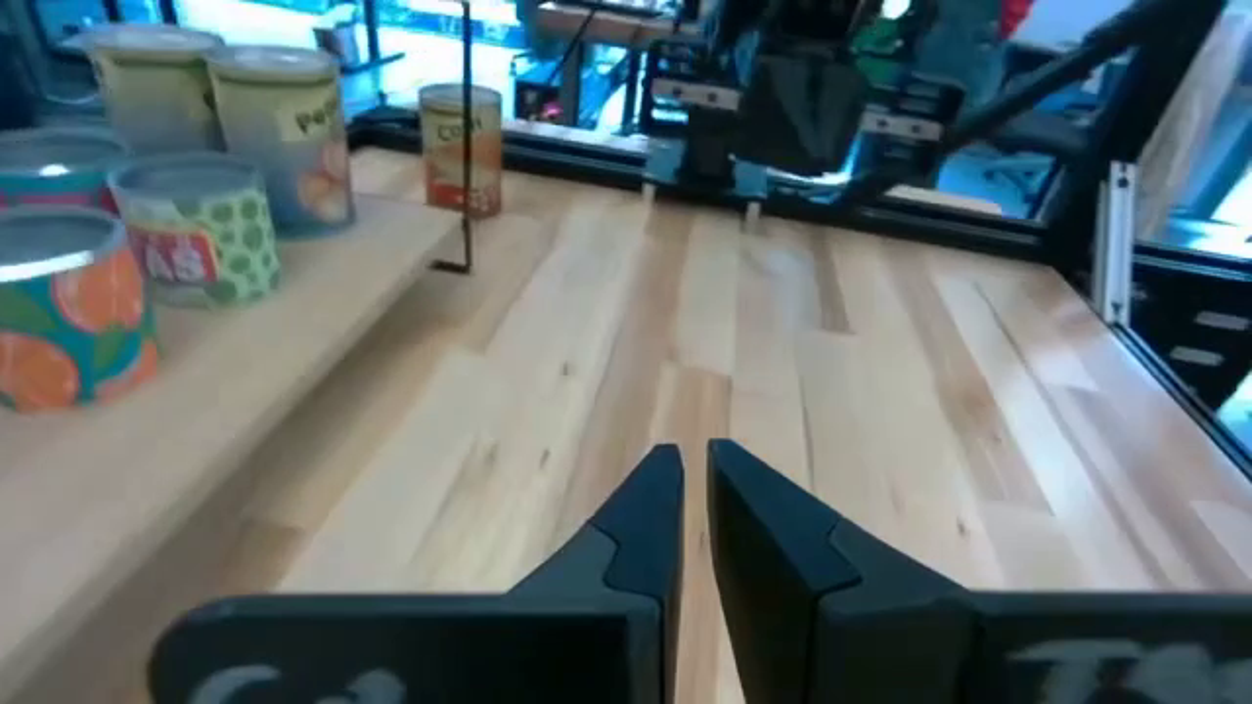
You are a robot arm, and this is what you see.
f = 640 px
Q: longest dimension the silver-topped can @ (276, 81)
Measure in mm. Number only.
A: 105
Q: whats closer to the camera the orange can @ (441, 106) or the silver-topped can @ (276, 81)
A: silver-topped can
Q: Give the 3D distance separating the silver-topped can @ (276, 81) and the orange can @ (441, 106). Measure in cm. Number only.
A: 16.5
